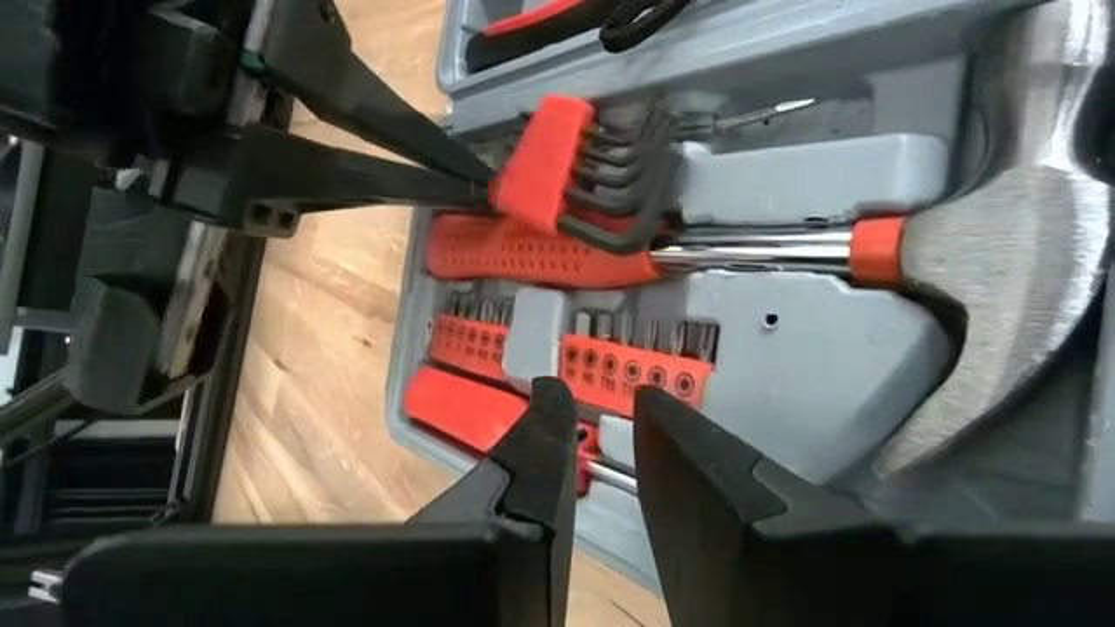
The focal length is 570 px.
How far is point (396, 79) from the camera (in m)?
0.302
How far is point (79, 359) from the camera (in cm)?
14.5
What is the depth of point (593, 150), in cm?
14.9
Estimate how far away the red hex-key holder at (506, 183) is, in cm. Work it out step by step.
Real span: about 3.6 cm
Opposite edges: (520, 220), (560, 96)
Span in the image = sqrt((560 - 520)^2 + (220 - 96)^2) = 130 px
Depth = focal length * real span / span in the image = 570 * 3.6 / 130 = 15.8 cm
